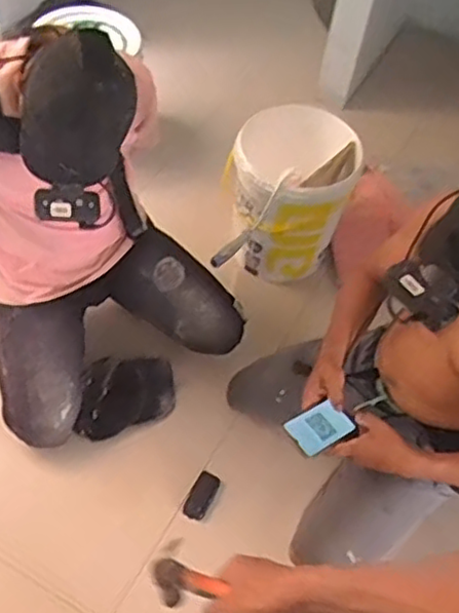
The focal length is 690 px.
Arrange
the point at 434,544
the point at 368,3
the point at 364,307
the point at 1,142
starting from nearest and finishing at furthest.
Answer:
the point at 1,142
the point at 364,307
the point at 434,544
the point at 368,3

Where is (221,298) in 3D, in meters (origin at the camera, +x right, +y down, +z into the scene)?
(-0.019, -0.018, 1.577)

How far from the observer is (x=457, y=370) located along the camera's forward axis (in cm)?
113.7

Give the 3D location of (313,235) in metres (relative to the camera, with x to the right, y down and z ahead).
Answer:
(0.204, -0.171, 1.676)

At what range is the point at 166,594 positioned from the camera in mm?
716

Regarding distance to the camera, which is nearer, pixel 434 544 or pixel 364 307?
pixel 364 307

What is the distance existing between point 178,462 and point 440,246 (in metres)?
0.910

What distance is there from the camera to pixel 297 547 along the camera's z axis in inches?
48.63

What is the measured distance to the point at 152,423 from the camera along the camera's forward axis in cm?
159.1

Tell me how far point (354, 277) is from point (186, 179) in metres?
1.027

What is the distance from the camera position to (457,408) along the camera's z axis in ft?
3.901

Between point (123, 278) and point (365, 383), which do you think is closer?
point (365, 383)

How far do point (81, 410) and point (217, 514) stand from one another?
37.4cm

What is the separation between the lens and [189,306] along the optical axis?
1.523 meters

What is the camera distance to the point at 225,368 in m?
1.656

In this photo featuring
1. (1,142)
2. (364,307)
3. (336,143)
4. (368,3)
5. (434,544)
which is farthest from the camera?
(368,3)

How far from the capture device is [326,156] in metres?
1.682

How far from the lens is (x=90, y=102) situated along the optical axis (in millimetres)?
1016

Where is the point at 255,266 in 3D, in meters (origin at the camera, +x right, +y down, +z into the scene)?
(0.067, -0.105, 1.819)

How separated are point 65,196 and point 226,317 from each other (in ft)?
1.944

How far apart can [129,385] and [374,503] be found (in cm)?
62.2

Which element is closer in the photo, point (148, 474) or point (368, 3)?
point (148, 474)

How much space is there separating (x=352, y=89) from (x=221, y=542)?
1.597 meters
